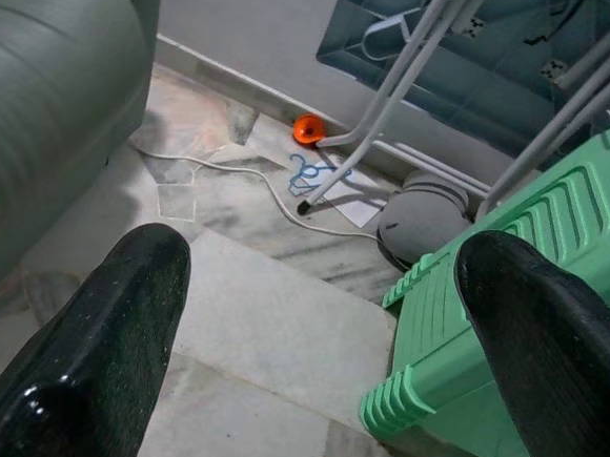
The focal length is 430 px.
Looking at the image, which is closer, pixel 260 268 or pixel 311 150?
pixel 260 268

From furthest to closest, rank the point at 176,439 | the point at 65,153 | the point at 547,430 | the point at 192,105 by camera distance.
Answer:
the point at 192,105, the point at 176,439, the point at 65,153, the point at 547,430

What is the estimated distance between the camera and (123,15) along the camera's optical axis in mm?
632

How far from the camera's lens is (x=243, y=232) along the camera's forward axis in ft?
3.258

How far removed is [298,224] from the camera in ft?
3.498

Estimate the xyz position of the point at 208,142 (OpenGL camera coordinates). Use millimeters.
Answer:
(-256, 227, -1126)

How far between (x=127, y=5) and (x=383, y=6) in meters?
0.528

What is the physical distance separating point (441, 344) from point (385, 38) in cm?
65.4

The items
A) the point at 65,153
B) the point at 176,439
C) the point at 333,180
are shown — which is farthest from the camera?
the point at 333,180

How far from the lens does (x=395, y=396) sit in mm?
734

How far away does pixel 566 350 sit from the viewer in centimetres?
6.6

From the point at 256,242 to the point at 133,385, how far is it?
0.925m

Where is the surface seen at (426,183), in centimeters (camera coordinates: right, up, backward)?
(31.1, 11.5, -110.7)

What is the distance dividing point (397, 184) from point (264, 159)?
407mm

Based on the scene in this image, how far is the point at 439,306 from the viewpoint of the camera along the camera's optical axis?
0.753m

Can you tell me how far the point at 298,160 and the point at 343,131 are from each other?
0.544ft

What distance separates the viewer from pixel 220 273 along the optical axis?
2.981 ft

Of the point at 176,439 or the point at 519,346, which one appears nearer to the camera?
the point at 519,346

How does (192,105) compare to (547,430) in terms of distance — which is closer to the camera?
(547,430)

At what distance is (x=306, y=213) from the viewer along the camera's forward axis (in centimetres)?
109.8

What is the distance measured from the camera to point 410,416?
2.397ft

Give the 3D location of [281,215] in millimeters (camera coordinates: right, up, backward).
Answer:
(-60, 30, -1063)

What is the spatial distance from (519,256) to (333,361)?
84.2 cm
